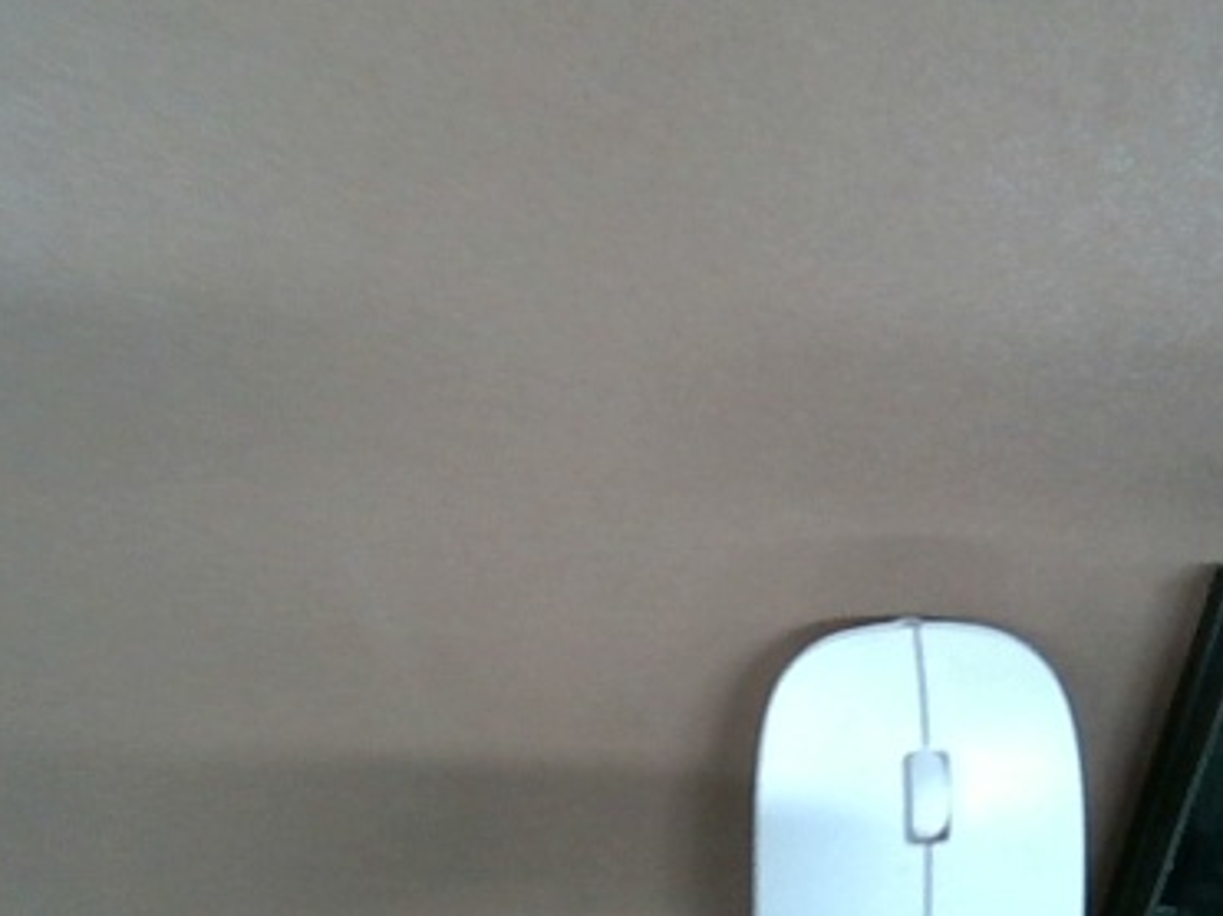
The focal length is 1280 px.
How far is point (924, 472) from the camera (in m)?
0.220
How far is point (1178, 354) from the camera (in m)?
0.220
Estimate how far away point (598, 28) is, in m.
0.199
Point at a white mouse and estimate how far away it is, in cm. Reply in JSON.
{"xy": [921, 805], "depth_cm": 20.8}
